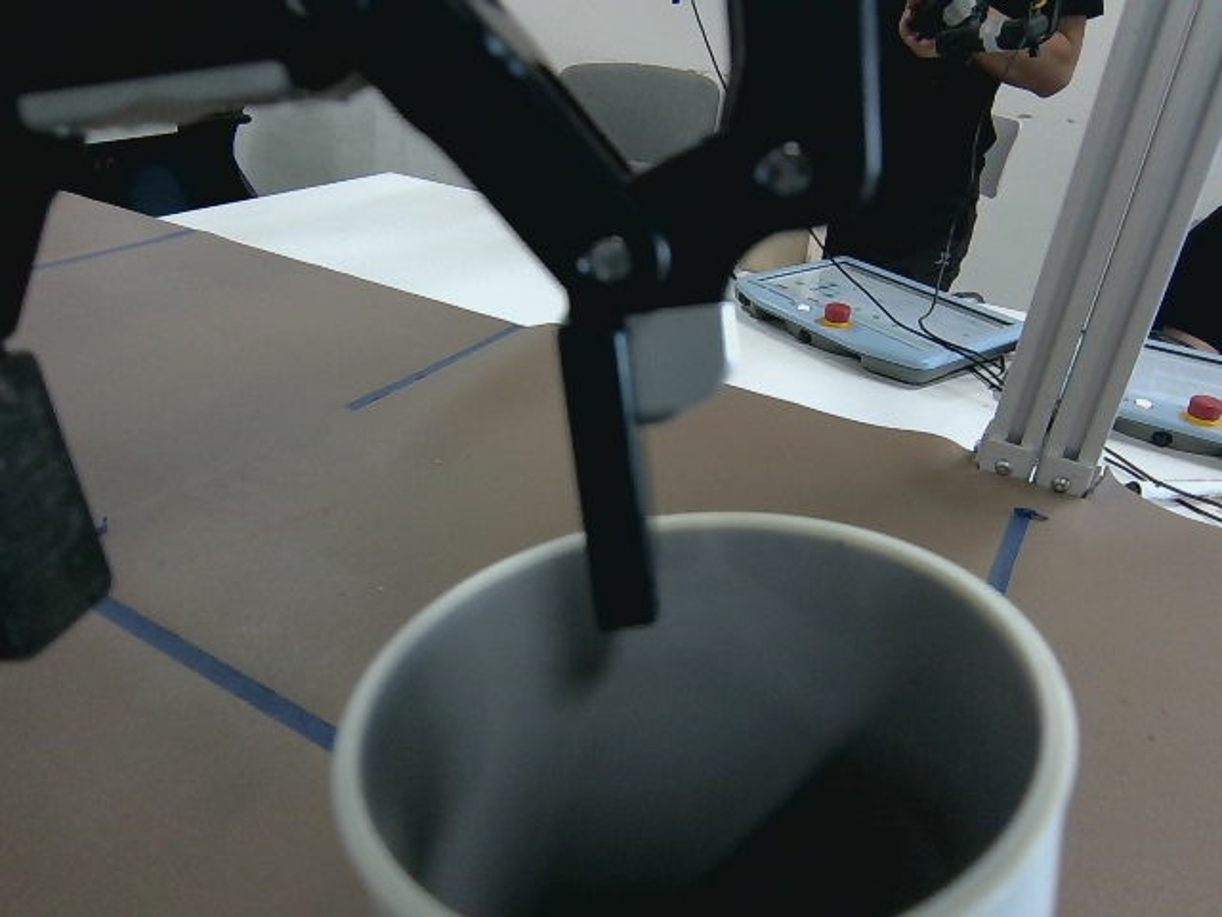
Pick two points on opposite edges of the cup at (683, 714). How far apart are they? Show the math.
Real size ≈ 8.1 cm
Endpoints: (344, 714), (1074, 714)
Size in the image = 1074 - 344 = 730 px
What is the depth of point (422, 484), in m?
0.504
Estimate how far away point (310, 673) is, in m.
0.368
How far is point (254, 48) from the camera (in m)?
0.103
